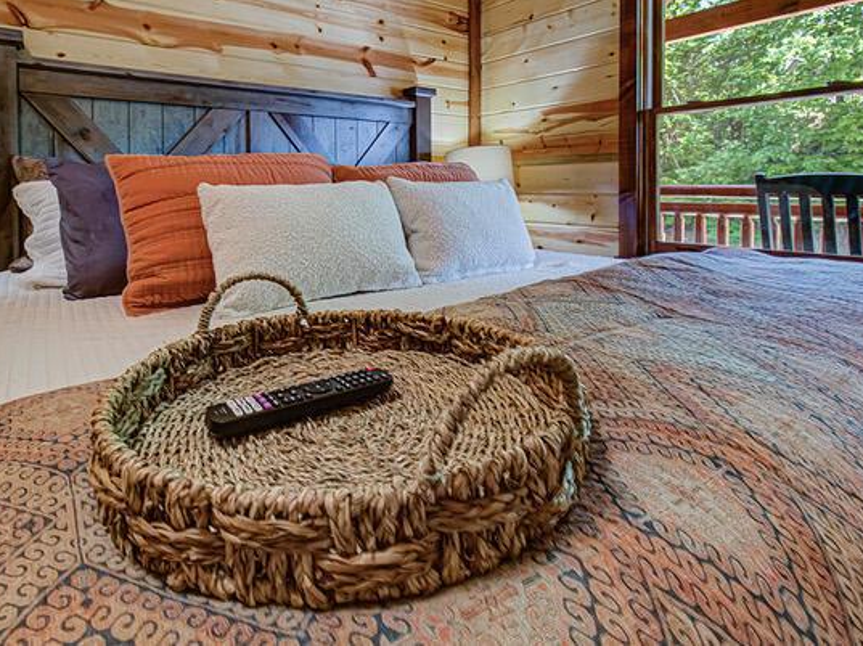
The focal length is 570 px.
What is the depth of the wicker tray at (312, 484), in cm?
39.9
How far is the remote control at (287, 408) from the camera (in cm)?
60.2
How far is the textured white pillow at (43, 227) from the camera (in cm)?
175.1
